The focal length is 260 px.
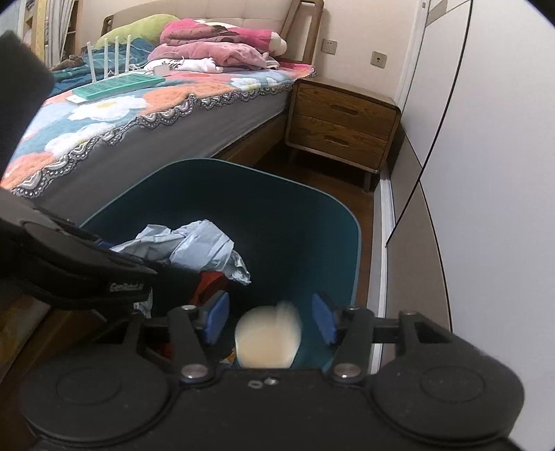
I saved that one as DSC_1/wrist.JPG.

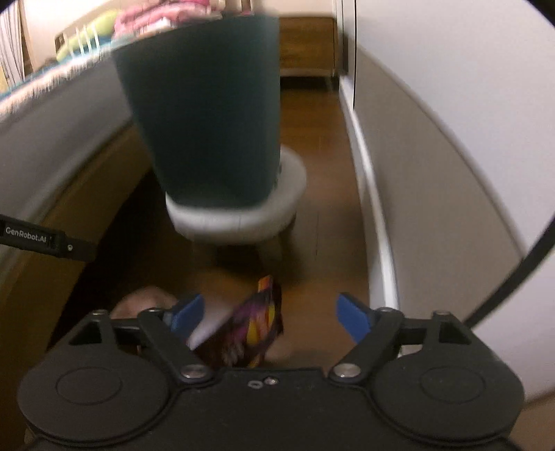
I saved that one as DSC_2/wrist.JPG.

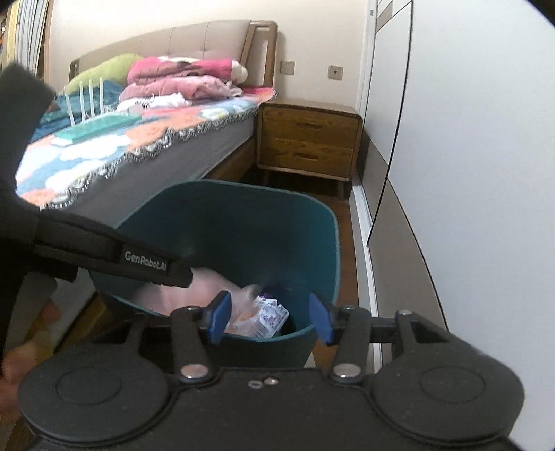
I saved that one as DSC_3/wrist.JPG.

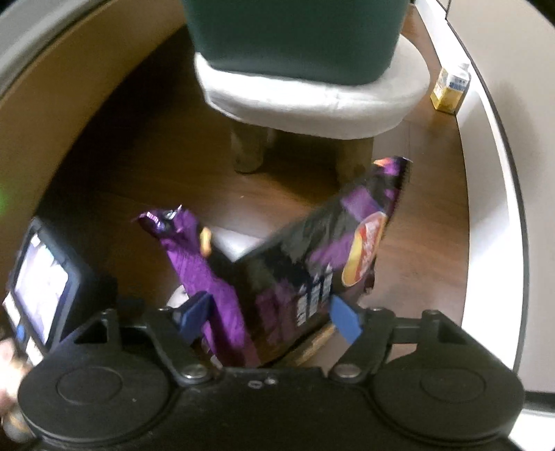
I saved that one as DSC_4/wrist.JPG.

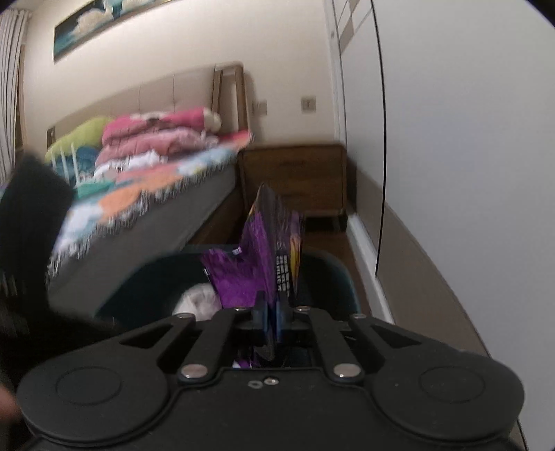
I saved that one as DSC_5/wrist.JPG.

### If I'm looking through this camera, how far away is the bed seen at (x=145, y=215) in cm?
46.7 centimetres

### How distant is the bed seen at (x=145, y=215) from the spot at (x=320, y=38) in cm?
136.3 centimetres

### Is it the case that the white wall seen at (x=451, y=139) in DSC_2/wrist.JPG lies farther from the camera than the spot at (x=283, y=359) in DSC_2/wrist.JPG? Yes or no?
no

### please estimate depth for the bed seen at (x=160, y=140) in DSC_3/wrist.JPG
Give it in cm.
47.8 centimetres

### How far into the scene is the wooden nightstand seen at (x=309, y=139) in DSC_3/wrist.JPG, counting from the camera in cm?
114.2 centimetres

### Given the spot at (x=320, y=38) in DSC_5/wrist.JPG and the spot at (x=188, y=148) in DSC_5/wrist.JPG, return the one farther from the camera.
the spot at (x=320, y=38) in DSC_5/wrist.JPG

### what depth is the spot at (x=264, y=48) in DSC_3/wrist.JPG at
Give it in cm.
117.1 centimetres

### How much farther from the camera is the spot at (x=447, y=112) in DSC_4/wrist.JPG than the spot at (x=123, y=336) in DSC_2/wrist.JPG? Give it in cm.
31.6 centimetres

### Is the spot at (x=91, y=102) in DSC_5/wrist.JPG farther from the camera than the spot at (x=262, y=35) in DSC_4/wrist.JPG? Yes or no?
yes

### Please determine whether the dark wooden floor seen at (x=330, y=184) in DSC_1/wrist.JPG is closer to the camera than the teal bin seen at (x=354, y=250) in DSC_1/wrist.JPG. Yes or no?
no

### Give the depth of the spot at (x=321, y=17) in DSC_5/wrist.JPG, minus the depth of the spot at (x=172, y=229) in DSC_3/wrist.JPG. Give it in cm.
73.6 centimetres

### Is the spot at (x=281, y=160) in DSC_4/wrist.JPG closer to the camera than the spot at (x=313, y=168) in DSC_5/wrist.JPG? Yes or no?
yes

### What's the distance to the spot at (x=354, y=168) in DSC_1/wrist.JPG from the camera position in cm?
126.1 centimetres

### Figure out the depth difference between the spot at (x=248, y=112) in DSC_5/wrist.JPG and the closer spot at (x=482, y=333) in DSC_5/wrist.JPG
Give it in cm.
115.7 centimetres

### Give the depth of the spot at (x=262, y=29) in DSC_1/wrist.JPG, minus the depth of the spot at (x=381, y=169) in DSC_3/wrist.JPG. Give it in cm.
24.7 centimetres

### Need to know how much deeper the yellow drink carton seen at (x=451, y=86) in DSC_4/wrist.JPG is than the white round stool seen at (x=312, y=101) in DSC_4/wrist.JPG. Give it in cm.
15.7 centimetres

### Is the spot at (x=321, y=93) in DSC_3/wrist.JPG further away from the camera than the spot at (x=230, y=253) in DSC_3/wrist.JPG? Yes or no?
yes

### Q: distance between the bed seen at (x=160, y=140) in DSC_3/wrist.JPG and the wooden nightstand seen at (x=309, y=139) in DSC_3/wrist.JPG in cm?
81.4 centimetres

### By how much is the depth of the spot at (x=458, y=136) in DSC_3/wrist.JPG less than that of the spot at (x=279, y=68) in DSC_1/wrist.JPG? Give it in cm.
71.7 centimetres

